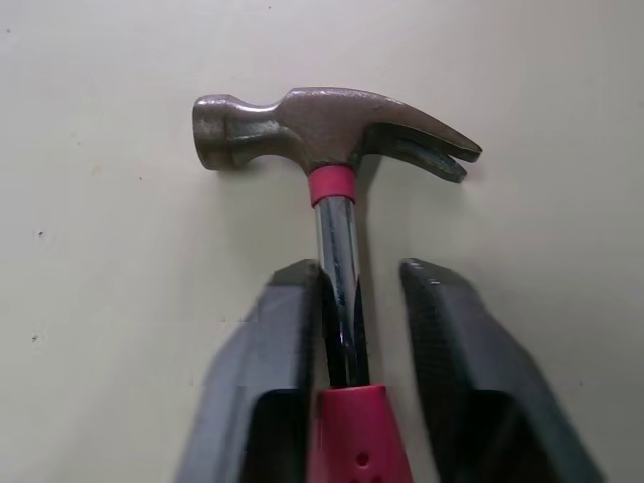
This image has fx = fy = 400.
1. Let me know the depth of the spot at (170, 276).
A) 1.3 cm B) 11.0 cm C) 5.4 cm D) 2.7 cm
B
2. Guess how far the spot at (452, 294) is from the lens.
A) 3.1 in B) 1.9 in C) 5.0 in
A
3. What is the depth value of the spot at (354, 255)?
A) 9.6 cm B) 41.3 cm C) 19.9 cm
A
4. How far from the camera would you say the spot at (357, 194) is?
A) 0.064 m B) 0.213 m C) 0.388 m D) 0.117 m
D
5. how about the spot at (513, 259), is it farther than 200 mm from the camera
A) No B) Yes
A
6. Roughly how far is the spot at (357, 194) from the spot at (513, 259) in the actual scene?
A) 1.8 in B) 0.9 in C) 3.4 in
A
